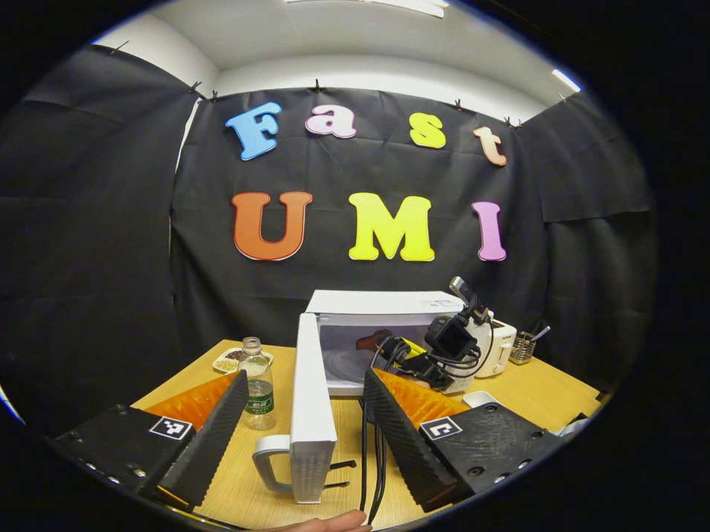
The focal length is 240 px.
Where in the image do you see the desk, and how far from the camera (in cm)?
(352,443), 29.5 cm
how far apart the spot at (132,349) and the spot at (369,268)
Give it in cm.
Approx. 90.4 cm.
